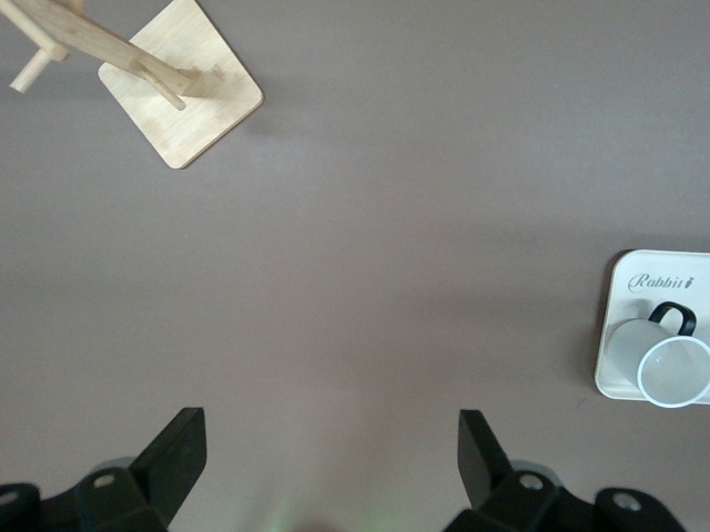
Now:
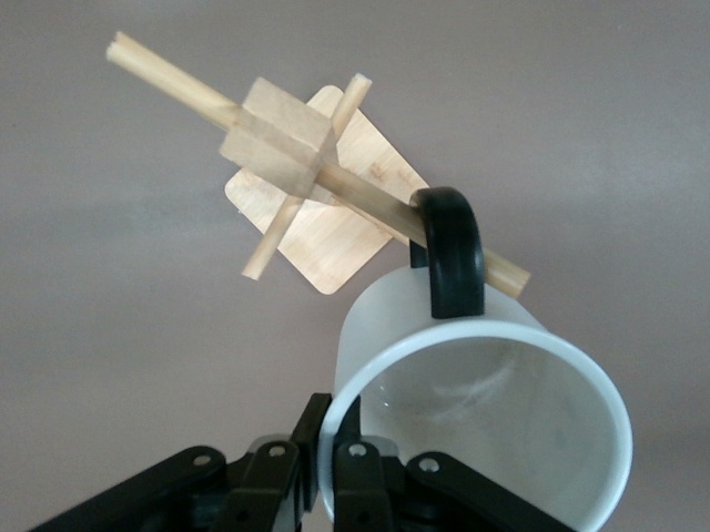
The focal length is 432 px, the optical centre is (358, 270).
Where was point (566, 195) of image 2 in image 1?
[376, 111]
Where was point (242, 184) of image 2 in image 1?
[112, 69]
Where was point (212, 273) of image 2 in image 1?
[87, 140]
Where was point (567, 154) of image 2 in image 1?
[379, 76]
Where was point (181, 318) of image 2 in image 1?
[61, 174]
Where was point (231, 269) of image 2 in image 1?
[102, 139]
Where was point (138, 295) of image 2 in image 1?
[28, 151]
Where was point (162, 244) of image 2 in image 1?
[49, 111]
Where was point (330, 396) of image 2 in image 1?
on the gripper
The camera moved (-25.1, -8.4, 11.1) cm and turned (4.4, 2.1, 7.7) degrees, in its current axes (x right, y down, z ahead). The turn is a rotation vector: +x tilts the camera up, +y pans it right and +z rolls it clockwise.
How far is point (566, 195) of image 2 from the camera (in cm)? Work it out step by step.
In image 1: (376, 111)
Lens distortion: small
Corrected for the turn = (376, 111) rotated by (-4.4, -2.1, -7.7) degrees = (341, 148)
Shift in x = 341 - 566 = -225 px
Pixels from centre = 341 - 358 = -17 px
Depth = (focal length × move right - pixels from centre × move ahead) / shift = (432 × (-25.1) - (-17) × 11.1) / (-225) = (-10843.2 - (-188.7)) / (-225) = -10654.5 / (-225) = 47.4 cm
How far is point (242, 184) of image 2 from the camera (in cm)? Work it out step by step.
In image 1: (112, 69)
Lens distortion: small
Corrected for the turn = (112, 69) rotated by (-4.4, -2.1, -7.7) degrees = (76, 139)
Shift in x = 76 - 242 = -166 px
Pixels from centre = 76 - 358 = -282 px
Depth = (focal length × move right - pixels from centre × move ahead) / shift = (432 × (-25.1) - (-282) × 11.1) / (-166) = (-10843.2 - (-3130.2)) / (-166) = -7713 / (-166) = 46.5 cm
